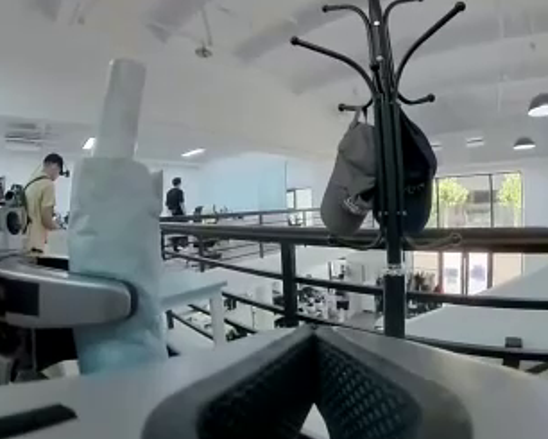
Operator: Locate the coat stand with one point. (Use 'n/a' if it's out of view.)
Robot: (384, 163)
